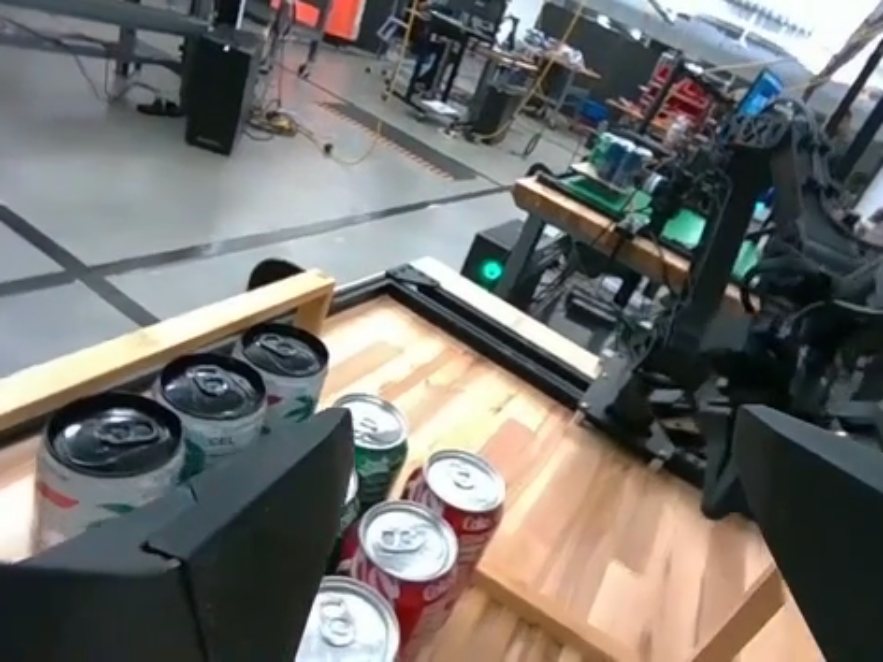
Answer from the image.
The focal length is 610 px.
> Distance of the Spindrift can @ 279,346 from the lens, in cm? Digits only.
37
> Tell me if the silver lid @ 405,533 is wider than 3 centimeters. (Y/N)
Y
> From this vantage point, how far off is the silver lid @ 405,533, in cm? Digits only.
34
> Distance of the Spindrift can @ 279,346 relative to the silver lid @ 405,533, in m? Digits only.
0.14
